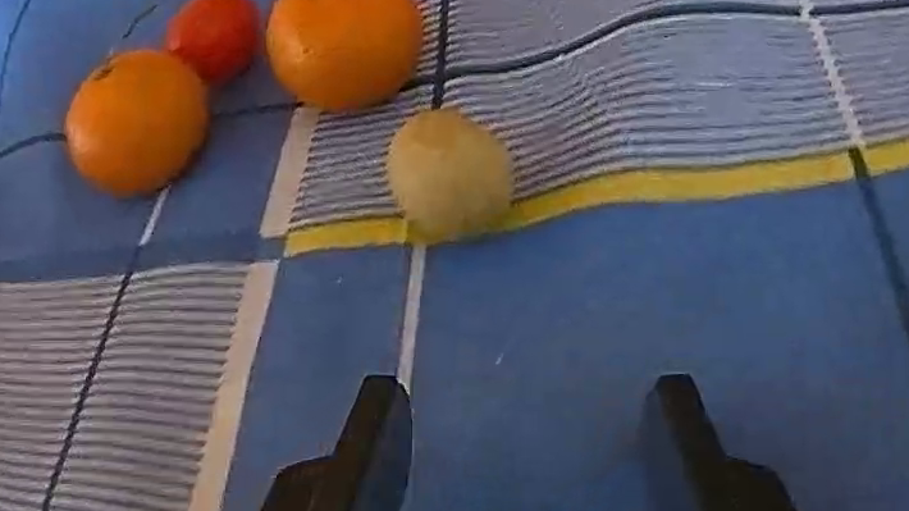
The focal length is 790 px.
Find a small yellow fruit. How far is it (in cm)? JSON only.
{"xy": [447, 167], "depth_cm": 15.2}
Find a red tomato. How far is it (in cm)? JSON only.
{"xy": [211, 35], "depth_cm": 20.7}
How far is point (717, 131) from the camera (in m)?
0.162
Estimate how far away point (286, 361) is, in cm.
15.2
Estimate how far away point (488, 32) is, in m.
0.200
